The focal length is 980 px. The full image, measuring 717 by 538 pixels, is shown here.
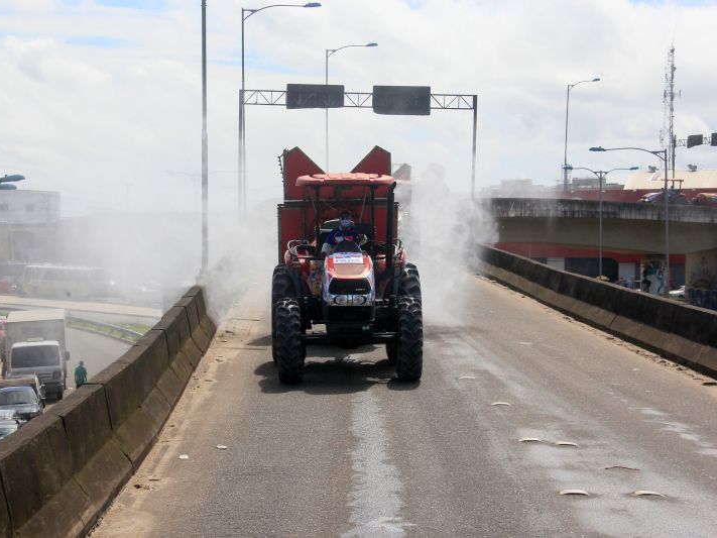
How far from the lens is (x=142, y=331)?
64.7 metres

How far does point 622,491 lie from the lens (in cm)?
876

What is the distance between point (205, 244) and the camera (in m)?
29.6

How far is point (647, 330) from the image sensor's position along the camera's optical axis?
1831 centimetres

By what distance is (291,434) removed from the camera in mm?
11116

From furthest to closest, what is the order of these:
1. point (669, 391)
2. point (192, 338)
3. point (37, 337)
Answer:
point (37, 337) > point (192, 338) > point (669, 391)

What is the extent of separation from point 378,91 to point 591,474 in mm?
46722

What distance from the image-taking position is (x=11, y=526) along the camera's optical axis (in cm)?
634

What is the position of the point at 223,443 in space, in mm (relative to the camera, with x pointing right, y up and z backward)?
(-1500, -1937, -10841)

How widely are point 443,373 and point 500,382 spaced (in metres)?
1.06

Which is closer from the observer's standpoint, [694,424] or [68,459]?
[68,459]

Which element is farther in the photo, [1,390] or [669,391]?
[1,390]

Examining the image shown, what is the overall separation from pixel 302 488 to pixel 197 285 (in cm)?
1296

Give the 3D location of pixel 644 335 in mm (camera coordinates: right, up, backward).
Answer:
(5343, -1242, -18321)

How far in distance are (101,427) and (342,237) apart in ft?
22.2

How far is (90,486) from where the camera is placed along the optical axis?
8144mm

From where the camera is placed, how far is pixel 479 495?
8616mm

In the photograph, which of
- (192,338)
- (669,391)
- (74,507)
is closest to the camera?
(74,507)

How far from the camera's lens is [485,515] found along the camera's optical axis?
26.4ft

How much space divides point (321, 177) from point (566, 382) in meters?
4.99

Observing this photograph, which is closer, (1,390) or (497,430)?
(497,430)

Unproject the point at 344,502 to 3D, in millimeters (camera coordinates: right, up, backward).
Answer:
(-123, -2019, -8476)

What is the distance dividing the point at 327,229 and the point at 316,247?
0.39 m
